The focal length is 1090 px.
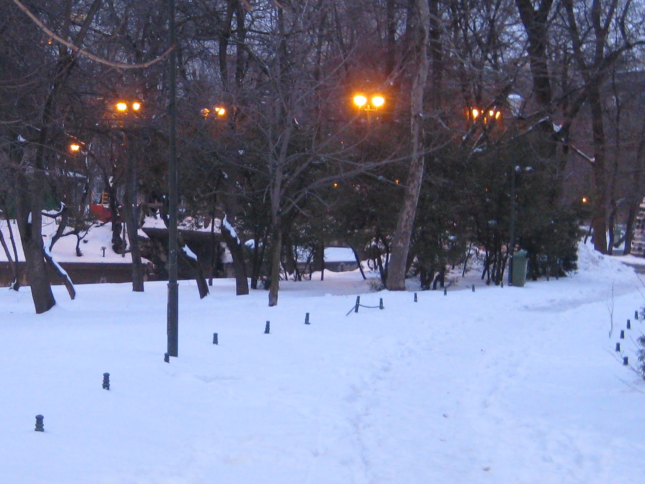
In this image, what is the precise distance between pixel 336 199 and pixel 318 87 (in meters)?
6.02

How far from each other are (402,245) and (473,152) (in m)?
5.32

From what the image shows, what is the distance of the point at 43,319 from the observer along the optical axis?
64.3 ft

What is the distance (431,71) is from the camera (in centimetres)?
3629

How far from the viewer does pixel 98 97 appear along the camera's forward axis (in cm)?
2390

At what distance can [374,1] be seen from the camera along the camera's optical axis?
31615mm

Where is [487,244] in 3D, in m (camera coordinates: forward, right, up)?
(34.79, 4.98, -0.04)

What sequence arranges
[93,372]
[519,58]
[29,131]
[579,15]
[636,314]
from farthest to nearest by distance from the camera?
[579,15] > [519,58] > [29,131] > [636,314] > [93,372]

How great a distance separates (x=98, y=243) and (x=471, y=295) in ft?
93.2

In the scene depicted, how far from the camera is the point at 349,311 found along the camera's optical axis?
20077 mm

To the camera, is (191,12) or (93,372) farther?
(191,12)

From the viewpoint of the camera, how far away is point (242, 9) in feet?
85.3

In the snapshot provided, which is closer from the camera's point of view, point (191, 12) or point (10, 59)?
point (10, 59)

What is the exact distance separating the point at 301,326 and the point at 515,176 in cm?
1740

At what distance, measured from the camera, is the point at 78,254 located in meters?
43.3

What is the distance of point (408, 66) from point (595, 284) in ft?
28.0

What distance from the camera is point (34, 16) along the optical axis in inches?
172

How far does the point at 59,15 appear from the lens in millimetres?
18700

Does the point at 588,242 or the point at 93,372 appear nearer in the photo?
the point at 93,372

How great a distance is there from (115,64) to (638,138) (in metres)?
36.7

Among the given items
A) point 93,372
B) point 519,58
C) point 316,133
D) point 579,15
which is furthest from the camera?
point 579,15

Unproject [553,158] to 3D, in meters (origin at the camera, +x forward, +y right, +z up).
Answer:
(37.08, 7.42, 2.77)

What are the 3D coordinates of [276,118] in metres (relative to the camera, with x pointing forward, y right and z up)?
(23.47, -1.00, 2.65)
